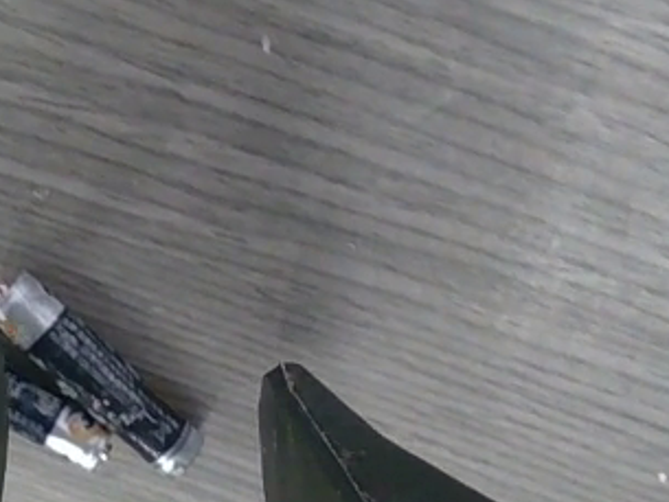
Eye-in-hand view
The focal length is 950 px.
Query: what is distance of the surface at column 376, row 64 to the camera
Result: Estimated at 14.3cm.
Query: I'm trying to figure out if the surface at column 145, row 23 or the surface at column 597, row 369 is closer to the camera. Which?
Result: The surface at column 145, row 23 is closer to the camera.
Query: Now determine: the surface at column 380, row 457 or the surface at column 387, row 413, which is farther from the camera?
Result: The surface at column 387, row 413 is further away.
